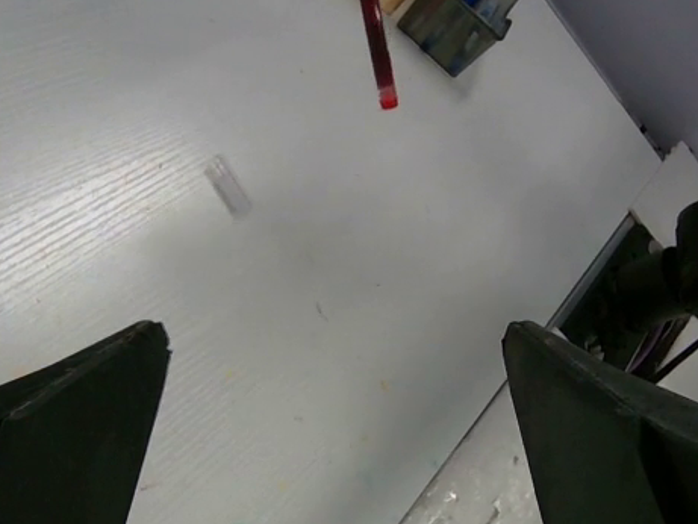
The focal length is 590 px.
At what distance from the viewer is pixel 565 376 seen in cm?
10.5

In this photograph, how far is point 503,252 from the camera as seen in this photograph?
50.4cm

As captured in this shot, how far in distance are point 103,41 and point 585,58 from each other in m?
0.544

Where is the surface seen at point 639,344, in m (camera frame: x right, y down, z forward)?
(0.272, 0.077, 0.546)

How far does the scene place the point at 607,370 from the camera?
10.4cm

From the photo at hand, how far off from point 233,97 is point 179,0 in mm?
81

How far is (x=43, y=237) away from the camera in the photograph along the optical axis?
0.322 metres

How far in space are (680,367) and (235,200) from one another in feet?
1.536

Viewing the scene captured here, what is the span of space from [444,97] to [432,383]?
26.2 cm

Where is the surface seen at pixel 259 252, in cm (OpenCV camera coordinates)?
(-5.8, -0.6, 38.6)

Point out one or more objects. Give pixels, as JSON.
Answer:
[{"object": "pen", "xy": [371, 24]}]

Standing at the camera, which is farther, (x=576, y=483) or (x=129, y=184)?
(x=129, y=184)

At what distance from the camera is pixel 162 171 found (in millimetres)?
371

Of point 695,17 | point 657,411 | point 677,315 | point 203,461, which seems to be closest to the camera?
point 657,411

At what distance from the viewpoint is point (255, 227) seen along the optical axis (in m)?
0.391

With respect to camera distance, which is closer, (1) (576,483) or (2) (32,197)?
(1) (576,483)

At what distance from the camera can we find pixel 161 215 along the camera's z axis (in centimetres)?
36.1

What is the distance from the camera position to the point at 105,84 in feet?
1.218
